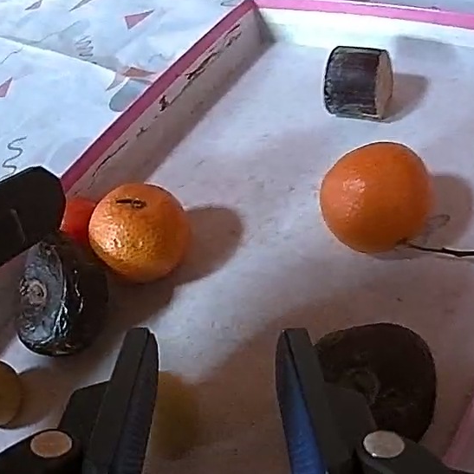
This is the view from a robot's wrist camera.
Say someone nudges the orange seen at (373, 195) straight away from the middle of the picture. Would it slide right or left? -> right
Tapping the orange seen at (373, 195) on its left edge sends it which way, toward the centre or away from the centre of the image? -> away from the centre
